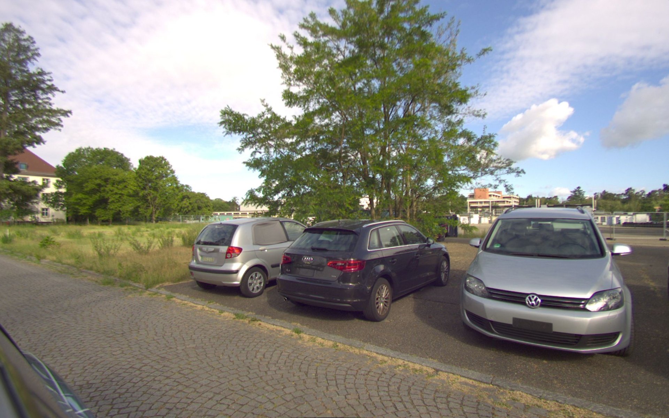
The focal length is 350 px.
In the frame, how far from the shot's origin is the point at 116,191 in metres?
61.7

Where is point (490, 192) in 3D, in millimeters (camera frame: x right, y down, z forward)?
(6497, -590, 13984)

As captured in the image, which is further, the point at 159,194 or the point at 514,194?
the point at 159,194

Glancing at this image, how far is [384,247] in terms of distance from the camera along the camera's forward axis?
5.29 meters

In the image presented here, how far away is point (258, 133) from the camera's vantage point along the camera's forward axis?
37.9 feet

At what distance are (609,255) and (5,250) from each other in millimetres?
23811

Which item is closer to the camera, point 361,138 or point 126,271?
point 126,271

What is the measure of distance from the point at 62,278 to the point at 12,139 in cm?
5885

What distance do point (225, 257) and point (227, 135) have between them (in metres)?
5.91

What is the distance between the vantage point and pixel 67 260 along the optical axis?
1222 centimetres

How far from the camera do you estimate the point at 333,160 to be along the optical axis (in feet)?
46.9

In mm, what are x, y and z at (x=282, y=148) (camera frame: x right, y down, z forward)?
(-1483, -1842, 11042)

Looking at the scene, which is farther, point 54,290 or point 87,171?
point 87,171

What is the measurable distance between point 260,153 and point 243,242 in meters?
5.64

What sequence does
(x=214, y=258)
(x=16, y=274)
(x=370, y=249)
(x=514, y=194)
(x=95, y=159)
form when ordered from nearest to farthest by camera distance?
(x=370, y=249) < (x=214, y=258) < (x=16, y=274) < (x=514, y=194) < (x=95, y=159)

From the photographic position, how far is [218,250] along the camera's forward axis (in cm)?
656

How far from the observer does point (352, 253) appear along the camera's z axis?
16.0 ft

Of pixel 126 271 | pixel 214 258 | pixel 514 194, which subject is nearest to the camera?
pixel 214 258

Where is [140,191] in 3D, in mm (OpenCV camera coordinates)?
(-29857, -2521, 55140)

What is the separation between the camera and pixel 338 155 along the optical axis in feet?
47.5

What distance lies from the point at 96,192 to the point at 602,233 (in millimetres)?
75033

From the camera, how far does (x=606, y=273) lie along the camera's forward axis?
362 cm

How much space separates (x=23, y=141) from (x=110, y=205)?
18857mm
